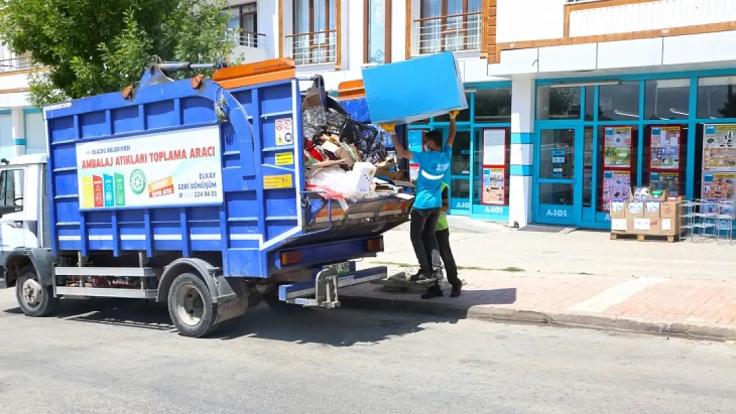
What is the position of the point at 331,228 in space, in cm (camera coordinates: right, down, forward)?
(-36, 21, 720)

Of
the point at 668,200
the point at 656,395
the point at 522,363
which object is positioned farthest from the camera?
the point at 668,200

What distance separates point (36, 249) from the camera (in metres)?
9.23

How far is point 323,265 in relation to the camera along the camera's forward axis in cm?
775

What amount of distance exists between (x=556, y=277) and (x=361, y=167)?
4.47 metres

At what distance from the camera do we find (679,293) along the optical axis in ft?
29.6

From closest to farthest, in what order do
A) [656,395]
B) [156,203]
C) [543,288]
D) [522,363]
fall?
[656,395] < [522,363] < [156,203] < [543,288]

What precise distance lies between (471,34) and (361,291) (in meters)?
10.6

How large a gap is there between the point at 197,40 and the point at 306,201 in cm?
693

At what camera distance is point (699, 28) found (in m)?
13.6

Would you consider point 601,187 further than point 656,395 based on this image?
Yes

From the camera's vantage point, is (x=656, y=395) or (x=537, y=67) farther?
(x=537, y=67)

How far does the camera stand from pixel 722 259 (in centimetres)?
1194

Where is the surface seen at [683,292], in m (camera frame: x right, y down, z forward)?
(3.90, 1.06, 9.05)

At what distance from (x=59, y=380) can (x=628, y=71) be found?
41.8ft

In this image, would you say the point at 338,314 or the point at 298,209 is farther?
the point at 338,314

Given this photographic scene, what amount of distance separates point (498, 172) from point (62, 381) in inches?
531

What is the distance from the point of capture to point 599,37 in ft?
48.2

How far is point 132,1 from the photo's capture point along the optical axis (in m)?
12.2

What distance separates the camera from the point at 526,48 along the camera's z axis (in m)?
15.6

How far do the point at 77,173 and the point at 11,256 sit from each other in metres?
1.59

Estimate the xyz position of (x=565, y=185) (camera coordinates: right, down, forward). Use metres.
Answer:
(4.48, -0.50, 16.62)

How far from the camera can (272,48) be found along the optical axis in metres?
22.1
